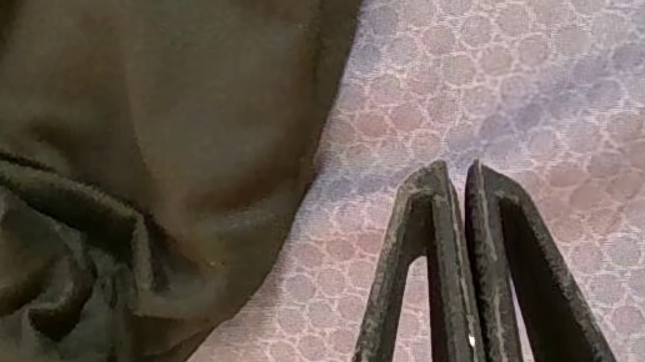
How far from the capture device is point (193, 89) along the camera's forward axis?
18.4 cm

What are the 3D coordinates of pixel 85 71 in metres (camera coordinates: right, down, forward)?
(-0.057, -0.027, 0.203)

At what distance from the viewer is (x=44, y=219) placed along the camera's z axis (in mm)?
196

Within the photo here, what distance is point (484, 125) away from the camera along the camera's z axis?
0.574 ft

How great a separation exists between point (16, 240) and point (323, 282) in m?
0.069

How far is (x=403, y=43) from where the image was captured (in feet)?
0.592

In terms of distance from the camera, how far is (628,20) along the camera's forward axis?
160 millimetres

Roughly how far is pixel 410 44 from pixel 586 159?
0.152 feet

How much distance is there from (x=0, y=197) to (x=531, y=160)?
11.7 centimetres

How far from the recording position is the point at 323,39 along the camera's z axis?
176mm

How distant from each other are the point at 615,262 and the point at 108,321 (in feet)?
0.389

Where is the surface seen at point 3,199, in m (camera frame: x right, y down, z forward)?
(-0.070, 0.004, 0.187)

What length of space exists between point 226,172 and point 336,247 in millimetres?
32

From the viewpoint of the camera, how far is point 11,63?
21.1cm

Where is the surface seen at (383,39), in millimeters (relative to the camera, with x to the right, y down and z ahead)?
(14, -32, 182)

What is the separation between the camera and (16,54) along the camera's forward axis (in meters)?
0.210

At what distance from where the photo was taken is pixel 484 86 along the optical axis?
0.175 m
